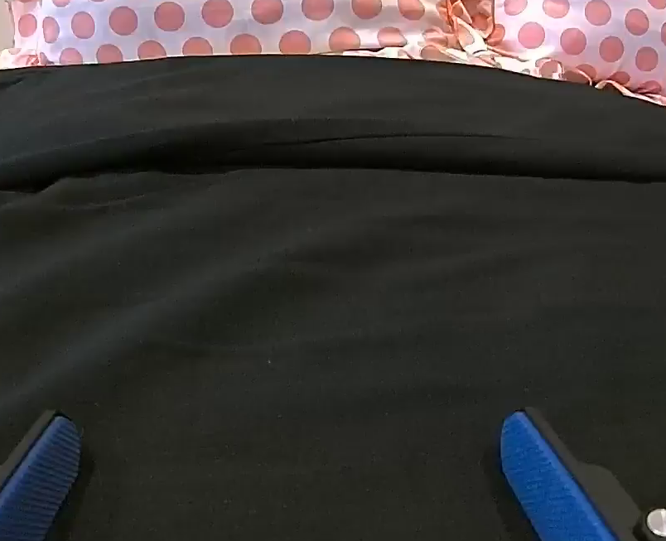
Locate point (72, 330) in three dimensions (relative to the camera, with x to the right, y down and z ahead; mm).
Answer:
(-74, 17, 130)

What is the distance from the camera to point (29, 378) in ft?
0.372

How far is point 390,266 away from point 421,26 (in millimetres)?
356

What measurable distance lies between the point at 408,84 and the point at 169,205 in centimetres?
20.2

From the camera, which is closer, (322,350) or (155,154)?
(322,350)

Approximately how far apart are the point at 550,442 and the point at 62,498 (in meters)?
0.102

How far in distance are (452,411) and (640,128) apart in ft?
1.013

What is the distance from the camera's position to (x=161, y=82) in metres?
0.327

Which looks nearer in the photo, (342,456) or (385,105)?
(342,456)

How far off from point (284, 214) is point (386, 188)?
0.163 ft

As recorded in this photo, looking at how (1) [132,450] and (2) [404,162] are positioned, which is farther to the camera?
(2) [404,162]

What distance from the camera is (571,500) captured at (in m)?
0.076

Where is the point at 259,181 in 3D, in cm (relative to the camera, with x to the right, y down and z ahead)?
(-3.1, -3.8, 21.3)

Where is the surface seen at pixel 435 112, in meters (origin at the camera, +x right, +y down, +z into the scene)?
(0.059, -0.089, 0.274)

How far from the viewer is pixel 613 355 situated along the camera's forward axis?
0.450 ft

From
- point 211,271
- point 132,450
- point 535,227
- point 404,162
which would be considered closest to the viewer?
point 132,450

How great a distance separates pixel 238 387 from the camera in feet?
0.400

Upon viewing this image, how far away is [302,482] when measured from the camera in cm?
10.1

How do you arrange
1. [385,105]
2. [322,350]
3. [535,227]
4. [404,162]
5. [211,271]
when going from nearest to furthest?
[322,350], [211,271], [535,227], [404,162], [385,105]

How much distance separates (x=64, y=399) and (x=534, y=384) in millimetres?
122

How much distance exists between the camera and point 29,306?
13.2 cm

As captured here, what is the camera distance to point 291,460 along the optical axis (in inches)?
4.18

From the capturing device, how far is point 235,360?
0.424 feet
